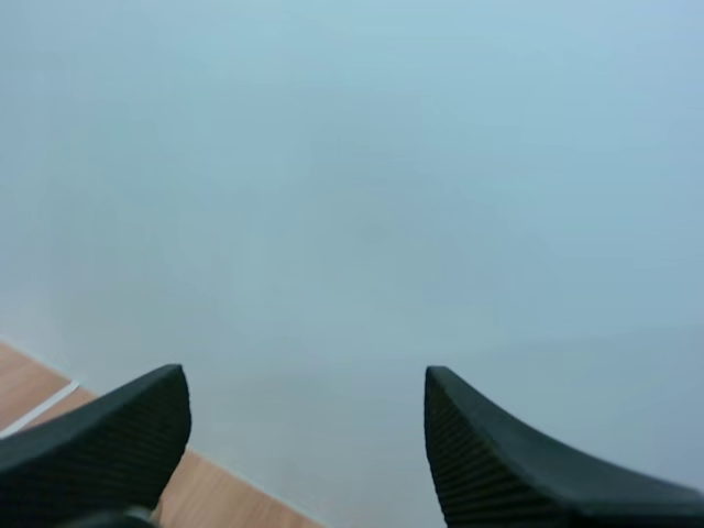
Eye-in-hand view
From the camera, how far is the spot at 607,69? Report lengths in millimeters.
185 millimeters.
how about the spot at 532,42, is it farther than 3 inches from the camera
Yes.
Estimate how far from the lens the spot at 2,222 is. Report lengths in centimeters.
43.6 centimeters.
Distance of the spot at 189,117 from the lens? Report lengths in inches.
13.0 inches.
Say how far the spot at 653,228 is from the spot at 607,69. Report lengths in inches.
3.1 inches.
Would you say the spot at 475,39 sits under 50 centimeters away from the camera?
Yes.
